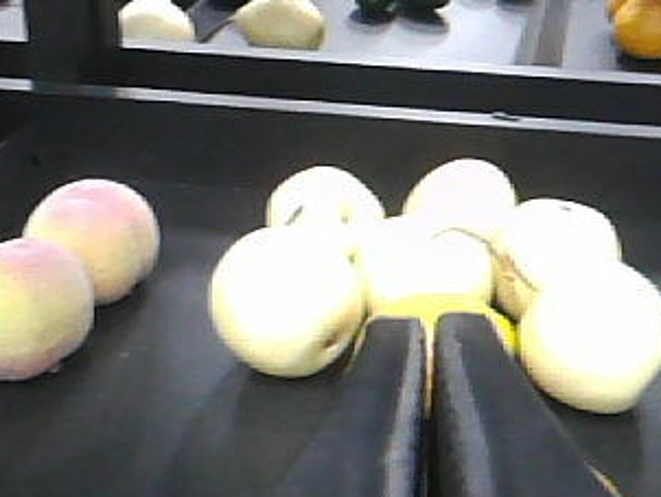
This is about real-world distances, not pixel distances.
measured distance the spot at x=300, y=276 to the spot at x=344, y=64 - 35 cm
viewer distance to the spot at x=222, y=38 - 115 cm
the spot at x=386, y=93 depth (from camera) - 90 cm
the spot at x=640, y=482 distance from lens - 54 cm
